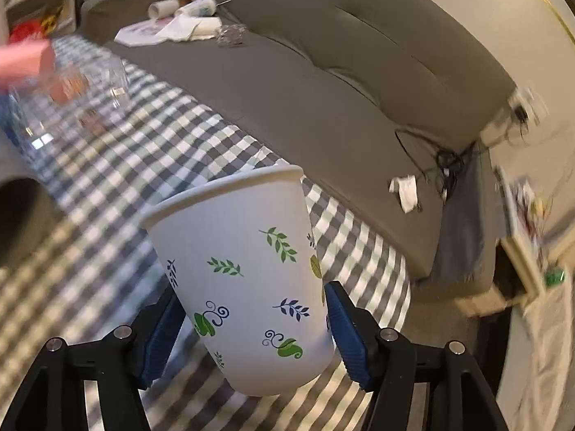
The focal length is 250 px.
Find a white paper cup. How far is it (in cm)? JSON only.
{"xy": [234, 244], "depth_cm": 8.1}
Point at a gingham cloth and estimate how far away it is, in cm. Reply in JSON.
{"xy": [96, 268], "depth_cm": 14.1}
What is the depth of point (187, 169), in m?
0.189
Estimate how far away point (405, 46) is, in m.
0.551
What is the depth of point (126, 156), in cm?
18.0
